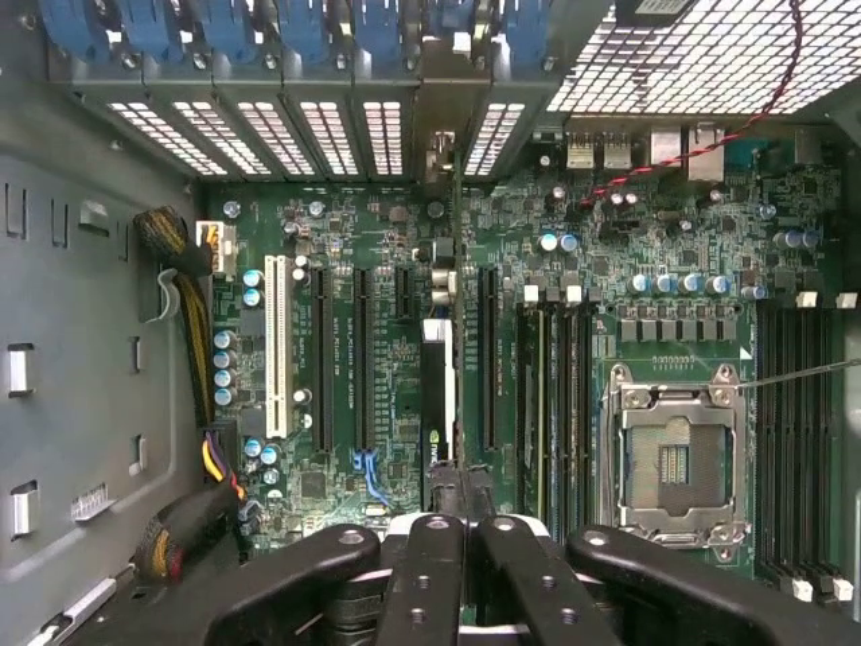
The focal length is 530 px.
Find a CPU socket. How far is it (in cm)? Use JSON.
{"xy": [674, 438], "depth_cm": 26.4}
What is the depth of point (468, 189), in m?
0.263
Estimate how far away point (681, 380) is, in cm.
26.6
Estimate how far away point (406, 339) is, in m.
0.262
